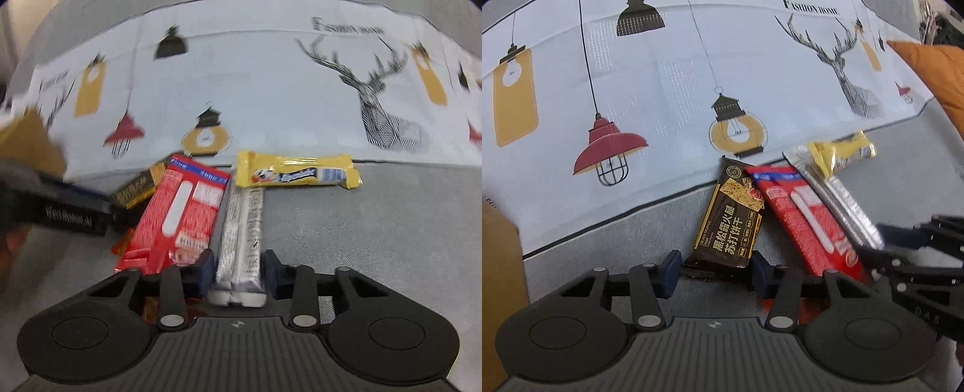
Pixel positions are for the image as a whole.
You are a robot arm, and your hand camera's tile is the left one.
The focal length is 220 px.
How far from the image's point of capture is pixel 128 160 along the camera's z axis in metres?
0.28

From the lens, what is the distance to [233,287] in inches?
4.72

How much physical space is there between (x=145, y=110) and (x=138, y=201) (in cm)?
17.3

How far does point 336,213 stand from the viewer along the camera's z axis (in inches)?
7.35

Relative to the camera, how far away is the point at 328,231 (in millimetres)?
175

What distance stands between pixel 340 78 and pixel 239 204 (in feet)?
0.80

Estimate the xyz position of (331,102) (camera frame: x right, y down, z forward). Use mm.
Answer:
(123, -133, 263)

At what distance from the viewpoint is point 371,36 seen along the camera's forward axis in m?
0.25

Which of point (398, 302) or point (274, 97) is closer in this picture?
point (398, 302)

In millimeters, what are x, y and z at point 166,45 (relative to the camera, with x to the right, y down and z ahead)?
(-117, -253, 286)

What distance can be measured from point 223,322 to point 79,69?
50.5 cm

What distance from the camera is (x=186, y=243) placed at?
0.16m

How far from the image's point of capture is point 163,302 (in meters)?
0.07

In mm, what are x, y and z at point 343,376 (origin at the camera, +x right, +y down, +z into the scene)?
(24, 39, 36)

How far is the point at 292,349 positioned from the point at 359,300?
3.1 cm

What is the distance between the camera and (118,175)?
266 millimetres

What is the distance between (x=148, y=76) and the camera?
0.29 m

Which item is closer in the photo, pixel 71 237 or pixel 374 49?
pixel 71 237

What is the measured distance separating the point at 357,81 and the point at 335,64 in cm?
4.1

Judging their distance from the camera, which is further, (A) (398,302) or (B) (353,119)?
(B) (353,119)

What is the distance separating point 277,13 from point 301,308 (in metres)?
0.40

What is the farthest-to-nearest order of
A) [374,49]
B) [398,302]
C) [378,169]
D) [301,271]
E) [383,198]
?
1. [374,49]
2. [378,169]
3. [383,198]
4. [301,271]
5. [398,302]

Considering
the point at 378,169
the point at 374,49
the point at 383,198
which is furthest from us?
the point at 374,49
